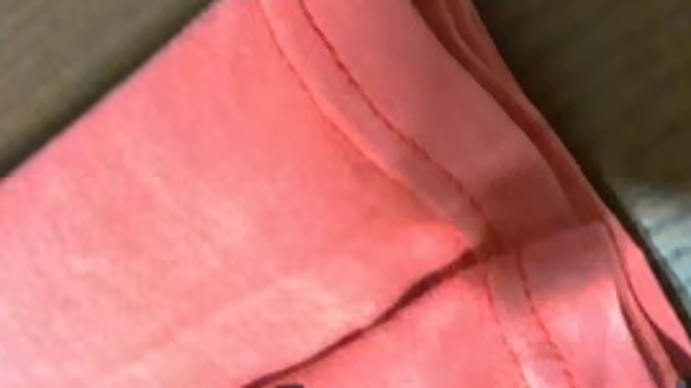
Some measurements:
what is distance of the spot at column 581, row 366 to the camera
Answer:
Around 4.9 in.
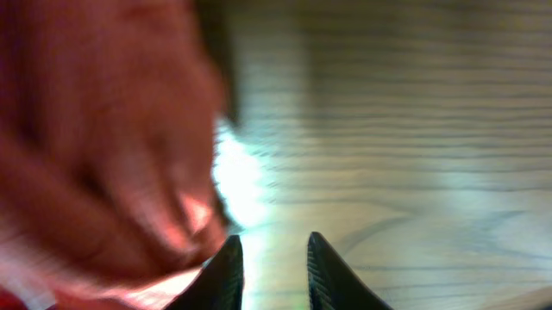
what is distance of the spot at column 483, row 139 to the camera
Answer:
Around 5.3 in.
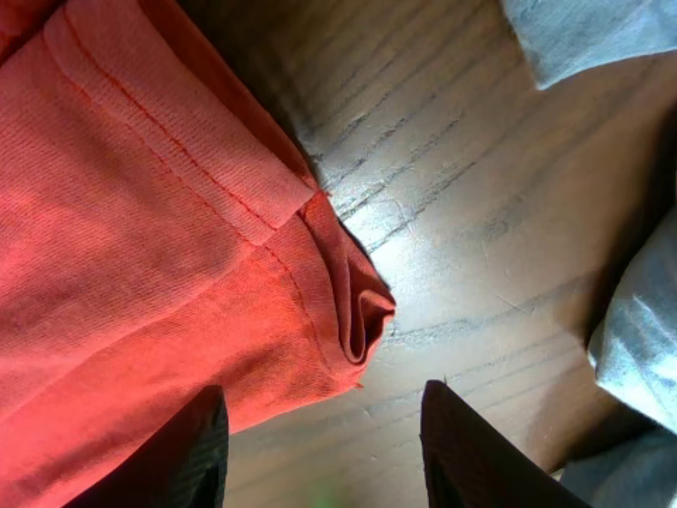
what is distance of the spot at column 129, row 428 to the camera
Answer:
Around 6.1 in.
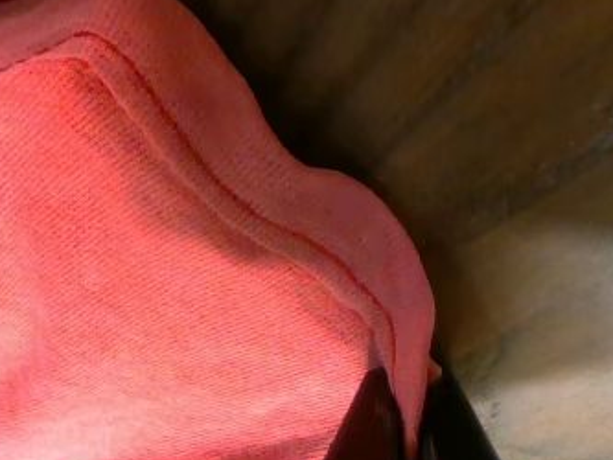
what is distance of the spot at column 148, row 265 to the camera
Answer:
Around 3.9 in.
